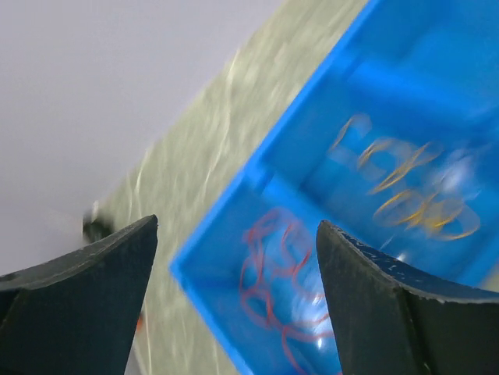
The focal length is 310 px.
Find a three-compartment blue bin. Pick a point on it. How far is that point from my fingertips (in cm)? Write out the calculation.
Where the fingertips would meet: at (236, 225), depth: about 14.9 cm
Three-compartment blue bin: at (409, 77), depth: about 28.2 cm
Ahead = object depth - fingertip depth = 28.2 - 14.9 = 13.3 cm
Right of the fingertips: about 15.6 cm
Down from the fingertips: about -12.2 cm
Straight-line distance = sqrt(ahead^2 + right^2 + down^2) = sqrt(13.3^2 + 15.6^2 + (-12.2)^2) = 23.9 cm
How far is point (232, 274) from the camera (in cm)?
43.1
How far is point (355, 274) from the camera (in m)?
0.095
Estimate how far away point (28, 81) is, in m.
0.452
